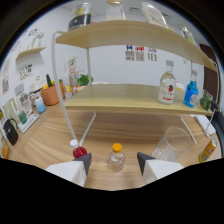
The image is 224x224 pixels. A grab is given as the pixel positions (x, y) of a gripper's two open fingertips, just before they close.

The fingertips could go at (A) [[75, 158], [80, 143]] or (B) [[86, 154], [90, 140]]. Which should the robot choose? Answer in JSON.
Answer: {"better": "A", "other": "slips"}

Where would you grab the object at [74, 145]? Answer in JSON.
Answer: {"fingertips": [[70, 153], [84, 146]]}

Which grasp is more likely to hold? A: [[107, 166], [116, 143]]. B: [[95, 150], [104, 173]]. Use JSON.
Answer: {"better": "A", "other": "misses"}

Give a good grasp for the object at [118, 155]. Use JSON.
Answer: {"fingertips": [[104, 153], [129, 156]]}

